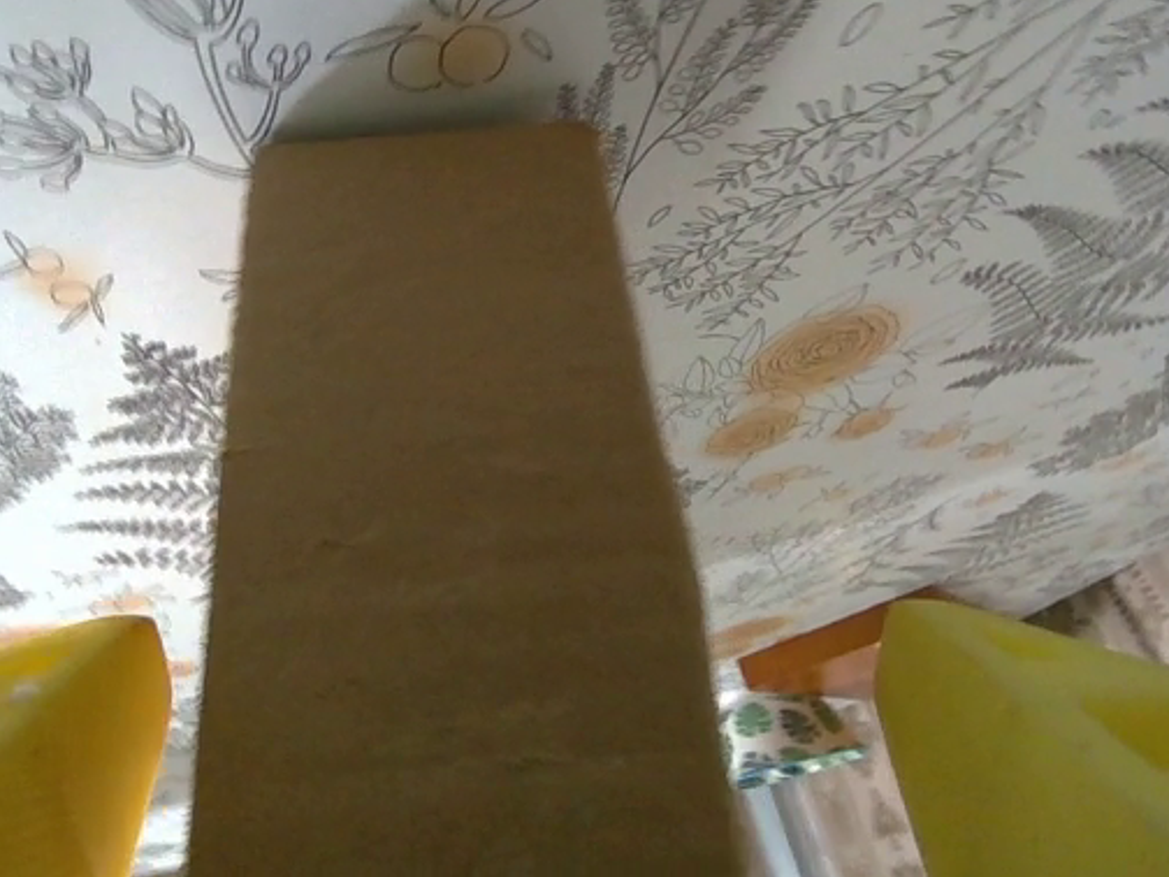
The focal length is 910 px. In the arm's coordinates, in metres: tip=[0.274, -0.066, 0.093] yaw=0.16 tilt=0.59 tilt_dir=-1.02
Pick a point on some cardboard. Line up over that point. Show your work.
Cardboard: pixel (458, 680)
Going straight down, the gripper lands at: (417, 254)
Gap right in the image ≈ -0.006 m, ignoring height (the point only appears right of the landing spot because of the viewpoint)
Gap up in the image ≈ 0.010 m, ignoring height (the point only appears below the landing spot because of the viewpoint)
Image right, in the arm's axes = (cos(yaw), sin(yaw)) = (cos(0.16), sin(0.16)) = (0.987, 0.159)
Image up, in the arm's axes = (-sin(yaw), cos(yaw)) = (-0.159, 0.987)
Move = gap right × image right + gap up × image up = -0.006 × (0.987, 0.159) + 0.010 × (-0.159, 0.987) = (-0.008, 0.009) m
Goal = tip + move = (0.274, -0.066) + (-0.008, 0.009) = (0.266, -0.057) m
Distance to move = √((-0.008)² + 0.009²) = 0.012 m
Lined up before moving (within 0.02 m)? 0.012 < 0.02, so yes
